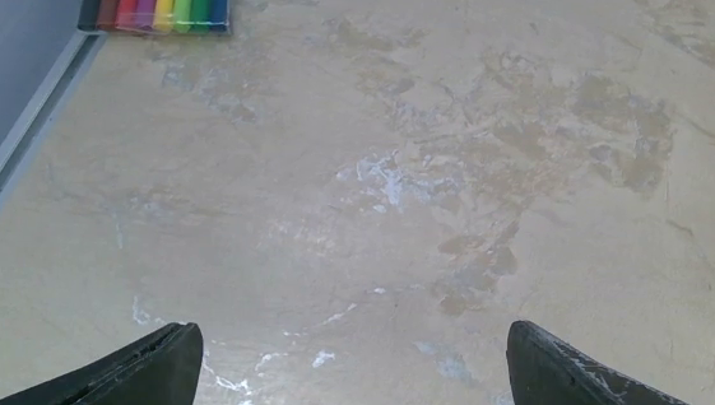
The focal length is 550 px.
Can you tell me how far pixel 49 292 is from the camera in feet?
1.051

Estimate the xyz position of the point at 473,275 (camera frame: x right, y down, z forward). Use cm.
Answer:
(7.0, 4.5, 32.7)

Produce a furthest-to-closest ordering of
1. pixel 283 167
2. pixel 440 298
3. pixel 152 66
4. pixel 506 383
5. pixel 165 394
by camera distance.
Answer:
pixel 152 66
pixel 283 167
pixel 440 298
pixel 506 383
pixel 165 394

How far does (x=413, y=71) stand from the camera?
1.269 ft

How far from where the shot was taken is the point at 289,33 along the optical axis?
398mm

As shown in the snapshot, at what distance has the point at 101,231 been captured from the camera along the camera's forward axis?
33.6 cm

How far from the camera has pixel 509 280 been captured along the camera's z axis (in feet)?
1.069

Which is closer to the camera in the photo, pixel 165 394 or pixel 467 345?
pixel 165 394

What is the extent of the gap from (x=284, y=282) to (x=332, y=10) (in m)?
0.205

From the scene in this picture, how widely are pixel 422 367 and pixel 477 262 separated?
0.236ft

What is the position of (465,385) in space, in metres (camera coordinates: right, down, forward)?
(0.061, 0.103, 0.300)

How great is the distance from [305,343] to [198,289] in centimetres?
7.1

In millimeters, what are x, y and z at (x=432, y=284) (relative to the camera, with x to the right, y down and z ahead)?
(45, 49, 324)

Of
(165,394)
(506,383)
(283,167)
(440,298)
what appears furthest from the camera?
(283,167)

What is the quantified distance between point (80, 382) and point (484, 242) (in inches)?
10.67

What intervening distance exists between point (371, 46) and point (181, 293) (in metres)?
0.212

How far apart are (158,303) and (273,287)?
66 mm

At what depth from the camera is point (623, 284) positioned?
1.068 feet

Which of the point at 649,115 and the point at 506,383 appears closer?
the point at 506,383

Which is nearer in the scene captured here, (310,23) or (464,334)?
(464,334)

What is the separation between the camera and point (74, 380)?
98 millimetres

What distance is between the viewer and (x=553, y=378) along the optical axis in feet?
0.354

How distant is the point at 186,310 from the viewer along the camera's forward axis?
317 millimetres
